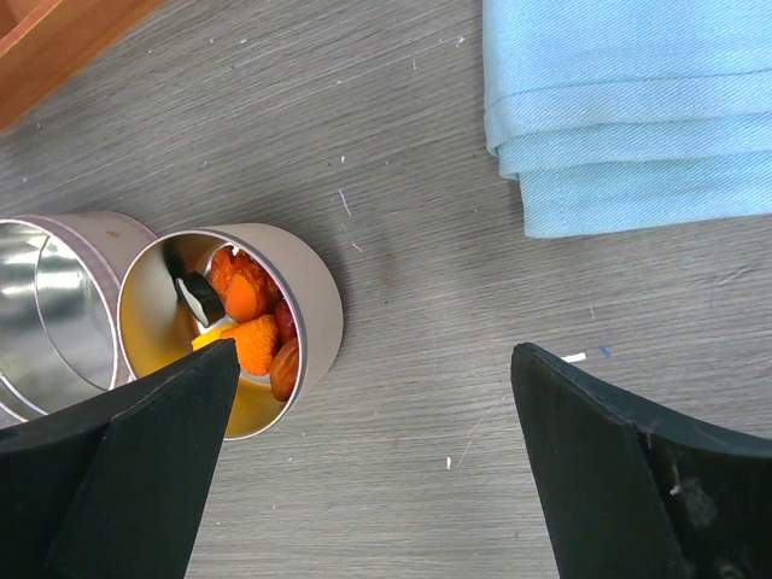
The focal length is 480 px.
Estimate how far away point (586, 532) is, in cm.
9.6
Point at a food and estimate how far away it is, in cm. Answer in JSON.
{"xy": [256, 337], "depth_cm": 26.5}
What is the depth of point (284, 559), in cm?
34.9
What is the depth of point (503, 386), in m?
0.272
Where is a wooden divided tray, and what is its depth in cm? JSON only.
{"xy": [50, 36], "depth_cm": 27.4}
